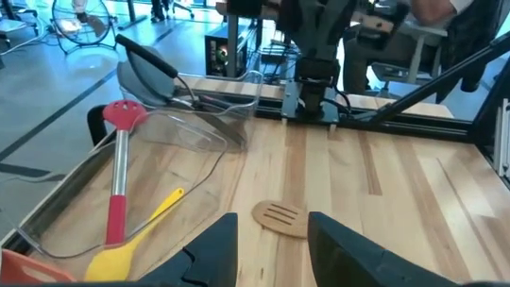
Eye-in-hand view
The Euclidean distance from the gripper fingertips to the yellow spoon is 313 mm.
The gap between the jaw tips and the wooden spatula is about 357 mm.
